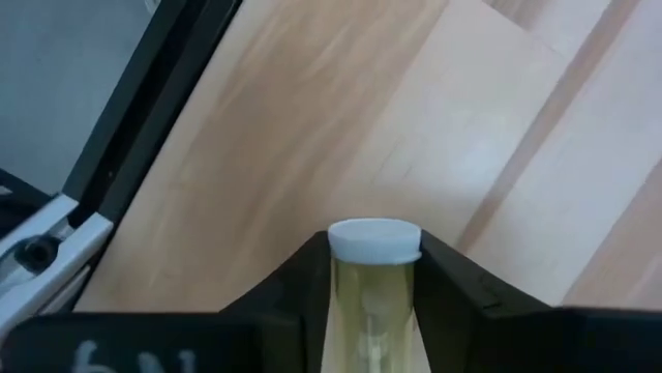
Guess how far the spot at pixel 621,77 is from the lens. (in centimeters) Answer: 10.8 cm
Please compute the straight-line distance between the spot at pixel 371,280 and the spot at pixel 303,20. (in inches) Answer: 3.1 in
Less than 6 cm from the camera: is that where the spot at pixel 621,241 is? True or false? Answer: false
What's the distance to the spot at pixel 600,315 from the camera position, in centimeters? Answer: 3.6 cm
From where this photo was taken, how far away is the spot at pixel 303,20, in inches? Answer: 4.0 in
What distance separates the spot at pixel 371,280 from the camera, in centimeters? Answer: 8.9 cm
